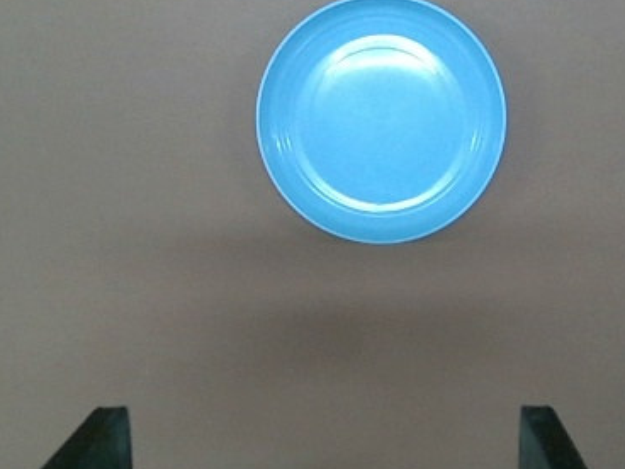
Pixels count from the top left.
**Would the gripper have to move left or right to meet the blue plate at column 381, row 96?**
right

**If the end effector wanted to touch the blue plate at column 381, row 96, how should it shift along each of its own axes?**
right by 20mm, up by 91mm, forward by 383mm

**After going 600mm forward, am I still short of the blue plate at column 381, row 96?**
no

